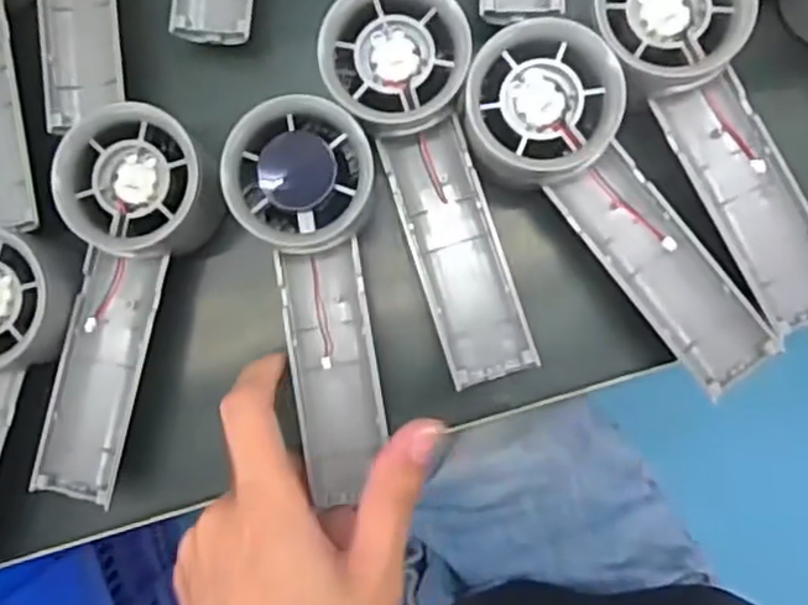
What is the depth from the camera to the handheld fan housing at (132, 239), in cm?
31.8
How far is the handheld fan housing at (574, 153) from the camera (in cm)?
31.4
